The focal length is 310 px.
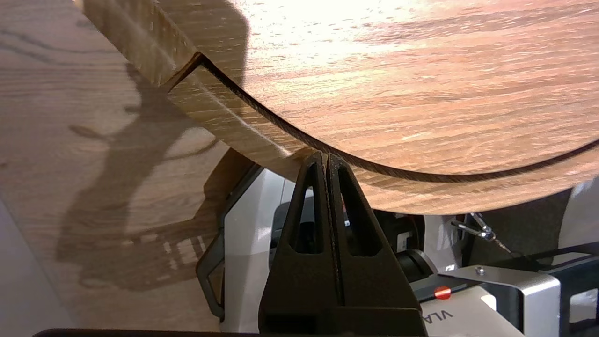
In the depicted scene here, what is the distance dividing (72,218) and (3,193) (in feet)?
0.48

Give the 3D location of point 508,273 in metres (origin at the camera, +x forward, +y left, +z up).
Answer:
(0.391, -0.273, -0.136)

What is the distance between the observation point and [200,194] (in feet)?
2.68

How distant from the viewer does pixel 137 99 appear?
69.6 cm

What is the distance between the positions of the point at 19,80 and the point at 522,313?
979 millimetres

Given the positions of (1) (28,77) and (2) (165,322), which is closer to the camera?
(1) (28,77)

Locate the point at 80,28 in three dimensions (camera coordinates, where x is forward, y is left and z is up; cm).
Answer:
(62.9, 45.7, 29.5)

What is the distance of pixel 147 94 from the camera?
0.70m

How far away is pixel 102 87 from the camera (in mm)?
672

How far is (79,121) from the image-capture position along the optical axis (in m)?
0.69

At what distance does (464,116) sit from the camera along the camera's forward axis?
0.503 feet

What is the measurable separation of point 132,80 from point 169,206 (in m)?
0.33

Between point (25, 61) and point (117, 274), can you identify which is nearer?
point (25, 61)

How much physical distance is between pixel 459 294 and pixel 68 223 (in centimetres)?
88.1

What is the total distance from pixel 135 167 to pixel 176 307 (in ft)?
1.55

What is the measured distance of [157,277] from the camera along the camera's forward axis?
88.2cm

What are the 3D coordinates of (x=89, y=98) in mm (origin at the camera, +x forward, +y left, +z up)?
(674, 471, 160)

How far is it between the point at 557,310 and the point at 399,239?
346 millimetres

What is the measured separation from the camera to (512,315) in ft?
1.20

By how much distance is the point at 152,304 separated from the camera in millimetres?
912

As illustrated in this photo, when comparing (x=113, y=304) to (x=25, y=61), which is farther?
(x=113, y=304)
